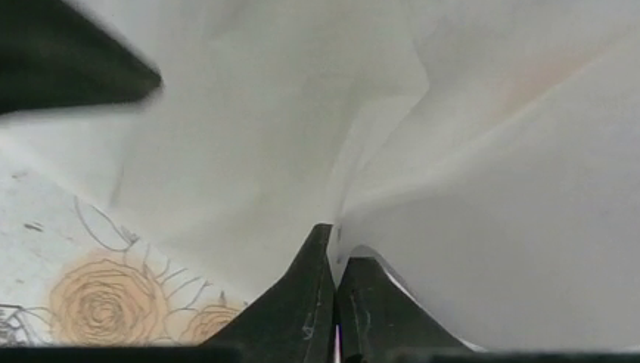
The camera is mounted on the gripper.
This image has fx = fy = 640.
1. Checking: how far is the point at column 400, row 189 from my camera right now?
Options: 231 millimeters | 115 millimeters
231 millimeters
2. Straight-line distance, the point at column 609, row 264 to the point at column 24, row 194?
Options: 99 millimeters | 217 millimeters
217 millimeters
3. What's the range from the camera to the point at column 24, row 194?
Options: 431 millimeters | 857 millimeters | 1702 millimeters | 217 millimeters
217 millimeters
